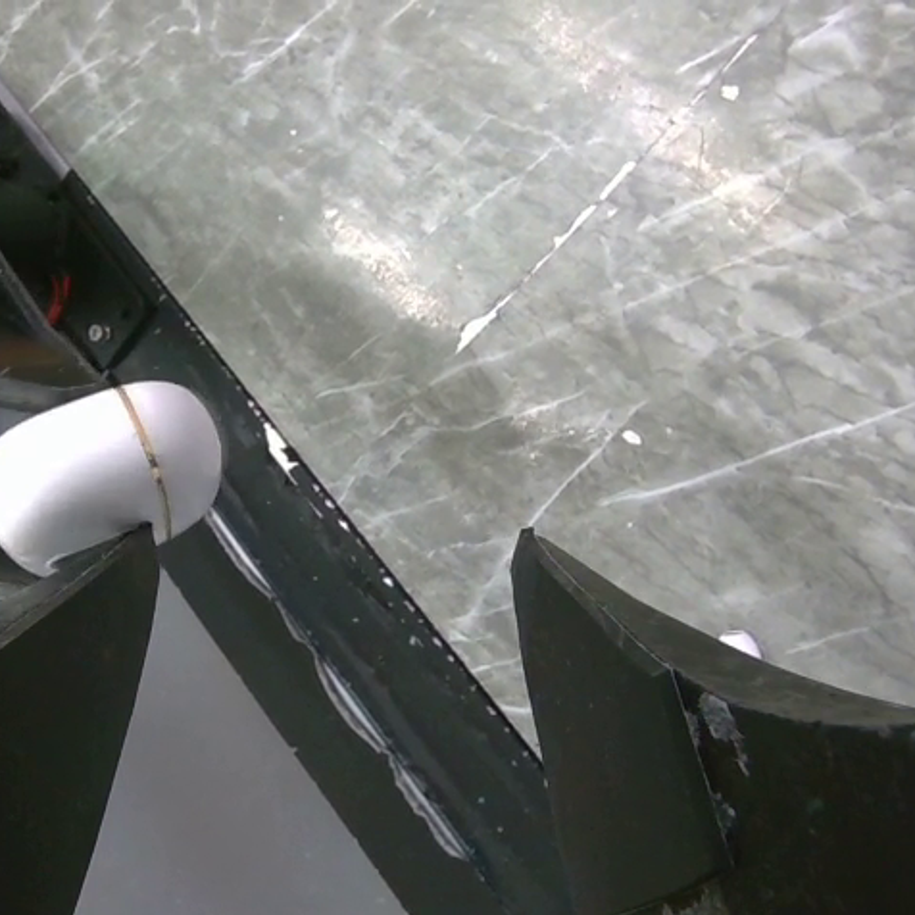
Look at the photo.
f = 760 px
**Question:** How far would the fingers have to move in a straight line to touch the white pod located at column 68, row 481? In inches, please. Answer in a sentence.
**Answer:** Distance from the claw tips to the white pod located at column 68, row 481 is estimated at 2.0 inches.

